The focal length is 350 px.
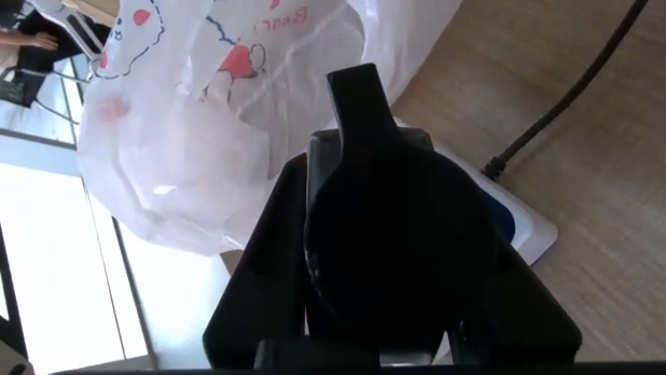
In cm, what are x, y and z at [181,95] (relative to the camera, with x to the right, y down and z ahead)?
(-13.4, -8.2, 31.2)

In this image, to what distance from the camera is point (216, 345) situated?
0.216ft

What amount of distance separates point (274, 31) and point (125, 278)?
1932 mm

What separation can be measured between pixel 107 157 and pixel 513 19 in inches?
12.51

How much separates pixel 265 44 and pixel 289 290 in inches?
12.75

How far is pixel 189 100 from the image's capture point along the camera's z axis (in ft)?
1.065

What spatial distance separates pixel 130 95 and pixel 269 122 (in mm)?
119

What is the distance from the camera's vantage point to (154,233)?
27.9 cm

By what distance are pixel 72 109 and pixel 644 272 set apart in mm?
3256

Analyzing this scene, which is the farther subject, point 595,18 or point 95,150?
point 95,150

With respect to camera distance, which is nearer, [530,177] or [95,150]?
[530,177]

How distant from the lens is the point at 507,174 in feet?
0.679

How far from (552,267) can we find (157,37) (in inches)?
11.21

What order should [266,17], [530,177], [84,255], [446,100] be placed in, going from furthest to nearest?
[84,255]
[266,17]
[446,100]
[530,177]

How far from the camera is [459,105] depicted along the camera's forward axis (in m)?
0.233

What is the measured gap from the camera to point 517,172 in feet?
0.669

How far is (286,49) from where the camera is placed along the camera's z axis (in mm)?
345

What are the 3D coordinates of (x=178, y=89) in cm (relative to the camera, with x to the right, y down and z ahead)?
(-13.3, -8.4, 30.3)

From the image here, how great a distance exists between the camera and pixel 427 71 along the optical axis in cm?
25.3

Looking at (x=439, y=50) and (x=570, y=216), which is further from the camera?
(x=439, y=50)

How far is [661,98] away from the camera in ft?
0.561

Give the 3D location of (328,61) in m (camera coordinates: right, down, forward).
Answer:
(-0.005, -0.112, 0.314)

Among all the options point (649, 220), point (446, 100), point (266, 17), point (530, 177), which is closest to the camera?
point (649, 220)
